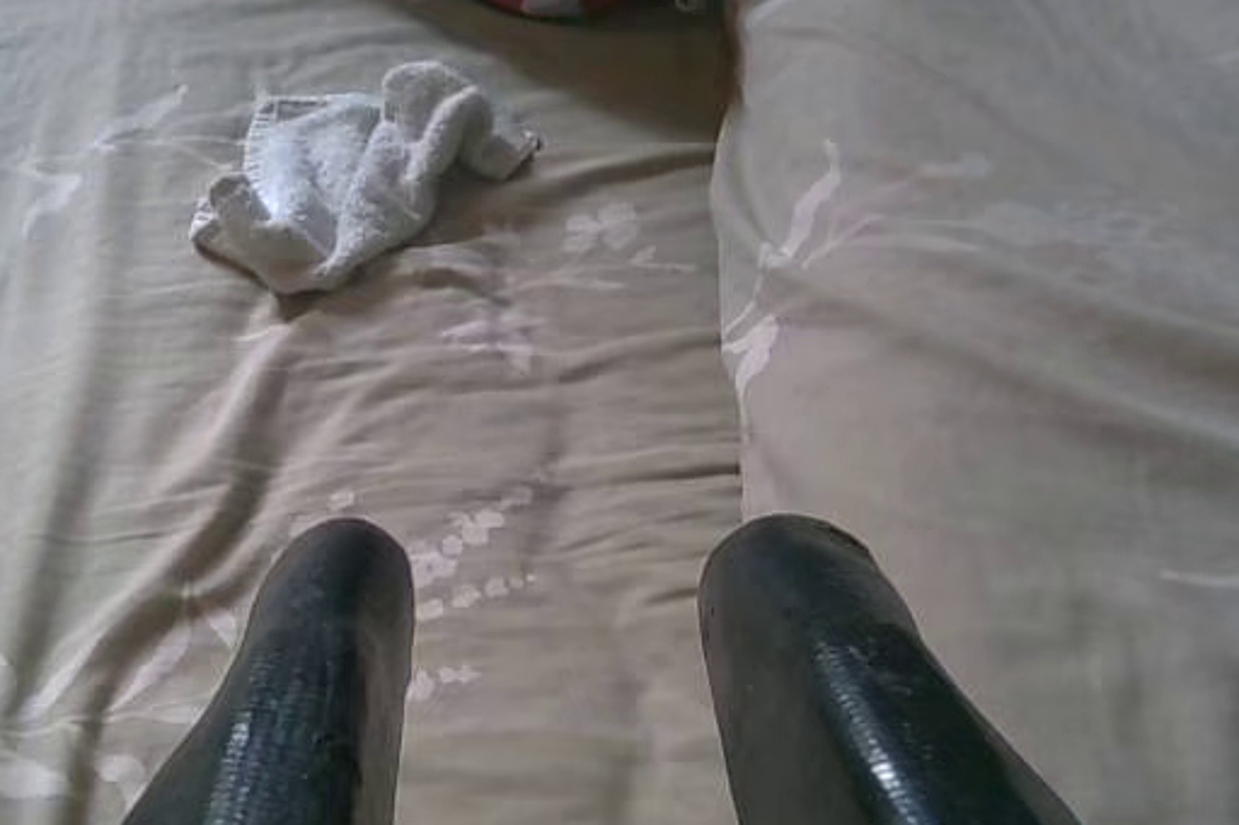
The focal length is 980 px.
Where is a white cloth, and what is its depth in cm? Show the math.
Pixel: (332, 189)
Endpoints: (208, 251), (472, 84)
Span in pixels = sqrt((472 - 208)**2 + (251 - 84)**2) = 312 px
Real span ~ 17.9 cm
Distance from the camera = focal length * real span / span in pixels = 980 * 17.9 / 312 = 56.2 cm
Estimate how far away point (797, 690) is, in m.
0.076
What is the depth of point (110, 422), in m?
0.489
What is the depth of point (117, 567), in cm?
43.8
